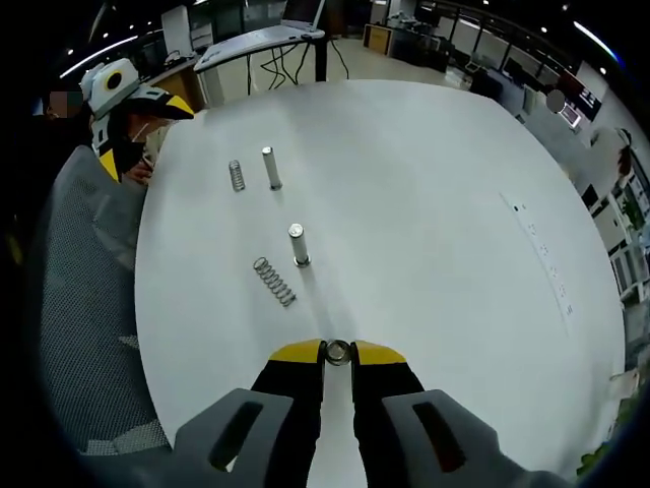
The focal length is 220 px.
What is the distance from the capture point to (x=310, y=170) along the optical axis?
27.1 cm

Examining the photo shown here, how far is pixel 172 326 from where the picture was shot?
170mm

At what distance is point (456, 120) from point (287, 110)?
15.25 inches

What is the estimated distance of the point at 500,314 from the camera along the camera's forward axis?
0.19m

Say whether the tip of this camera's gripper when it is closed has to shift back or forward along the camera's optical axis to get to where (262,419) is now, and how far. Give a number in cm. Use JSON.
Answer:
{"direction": "back", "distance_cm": 8.2}

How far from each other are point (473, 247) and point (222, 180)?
0.34m

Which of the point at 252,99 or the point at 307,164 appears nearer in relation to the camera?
the point at 307,164

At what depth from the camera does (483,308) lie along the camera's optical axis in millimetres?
194

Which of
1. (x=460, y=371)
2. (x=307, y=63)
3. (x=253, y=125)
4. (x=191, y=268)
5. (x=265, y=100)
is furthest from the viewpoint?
(x=307, y=63)

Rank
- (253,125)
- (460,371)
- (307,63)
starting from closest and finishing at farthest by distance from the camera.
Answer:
(460,371), (253,125), (307,63)

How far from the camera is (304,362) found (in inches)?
3.32

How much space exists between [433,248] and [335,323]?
5.36 inches

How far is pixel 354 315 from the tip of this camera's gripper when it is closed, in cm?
6.7

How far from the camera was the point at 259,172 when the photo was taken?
26.7 cm

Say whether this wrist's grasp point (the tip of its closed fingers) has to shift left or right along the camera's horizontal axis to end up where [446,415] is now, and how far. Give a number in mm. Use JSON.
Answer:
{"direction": "right", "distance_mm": 30}

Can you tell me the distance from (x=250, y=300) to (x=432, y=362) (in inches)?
7.33

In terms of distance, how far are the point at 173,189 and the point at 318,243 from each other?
24.8 centimetres

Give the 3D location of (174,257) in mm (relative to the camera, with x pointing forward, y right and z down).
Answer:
(206, -191, 12)

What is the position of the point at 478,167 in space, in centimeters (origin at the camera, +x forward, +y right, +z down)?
(30.7, 26.5, -14.6)

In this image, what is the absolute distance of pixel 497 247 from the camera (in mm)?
232

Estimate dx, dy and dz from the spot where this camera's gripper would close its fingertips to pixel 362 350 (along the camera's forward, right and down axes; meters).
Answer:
(-0.025, 0.011, -0.009)

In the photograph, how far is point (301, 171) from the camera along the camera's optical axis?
0.27 m

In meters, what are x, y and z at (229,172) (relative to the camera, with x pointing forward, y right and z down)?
(0.268, -0.149, -0.107)

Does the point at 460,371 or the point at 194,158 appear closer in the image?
the point at 460,371

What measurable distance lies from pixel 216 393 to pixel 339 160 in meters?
0.32

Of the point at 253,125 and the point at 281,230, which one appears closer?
the point at 281,230

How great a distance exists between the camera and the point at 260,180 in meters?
0.26
